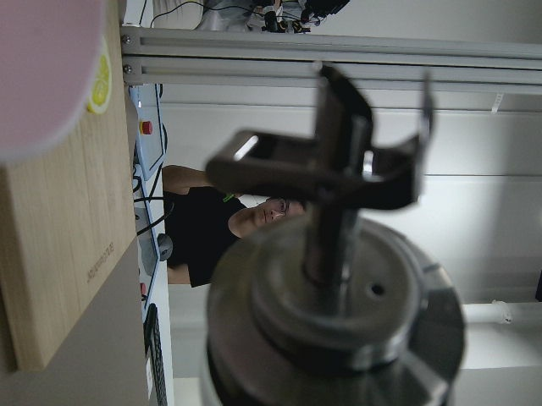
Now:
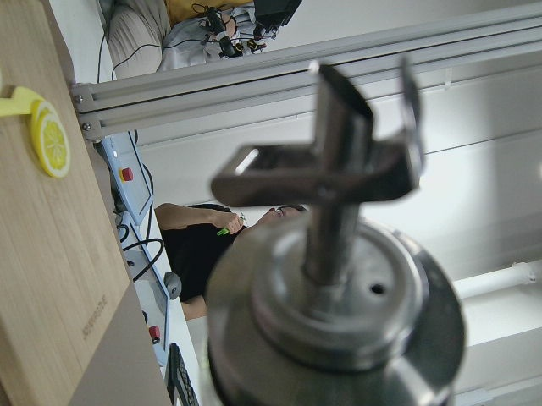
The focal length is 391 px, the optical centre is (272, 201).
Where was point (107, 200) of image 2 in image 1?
[132, 148]
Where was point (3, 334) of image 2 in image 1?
[19, 259]
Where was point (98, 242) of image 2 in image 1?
[117, 188]
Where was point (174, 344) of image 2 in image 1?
[153, 305]
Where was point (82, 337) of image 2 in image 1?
[86, 279]
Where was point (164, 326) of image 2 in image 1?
[149, 286]
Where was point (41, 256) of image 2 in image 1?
[67, 189]
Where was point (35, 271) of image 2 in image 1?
[59, 203]
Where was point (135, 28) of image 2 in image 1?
out of view
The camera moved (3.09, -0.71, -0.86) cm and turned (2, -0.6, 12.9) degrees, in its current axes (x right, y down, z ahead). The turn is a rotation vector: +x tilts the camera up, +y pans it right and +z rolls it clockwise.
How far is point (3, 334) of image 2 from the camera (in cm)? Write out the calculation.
Same point in image 1: (19, 259)
Lens distortion: small
Without the rotation = (19, 259) rotated by (-2, 0.6, -12.9) degrees = (44, 327)
Disparity in x = 44 - 3 = 41 px
Pixels from centre = 44 - 272 = -228 px
Depth = (focal length * move right - pixels from centre * move ahead) / disparity = (391 * 3.09 - (-228) * (-0.86)) / 41 = (1208.19 - 196.08) / 41 = 1012.11 / 41 = 24.7 cm
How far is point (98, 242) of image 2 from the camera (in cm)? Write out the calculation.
Same point in image 1: (117, 188)
Lens distortion: small
Without the rotation = (117, 188) rotated by (-2, 0.6, -12.9) degrees = (124, 236)
Disparity in x = 124 - 98 = 26 px
Pixels from centre = 124 - 272 = -148 px
Depth = (focal length * move right - pixels from centre * move ahead) / disparity = (391 * 3.09 - (-148) * (-0.86)) / 26 = (1208.19 - 127.28) / 26 = 1080.91 / 26 = 41.6 cm
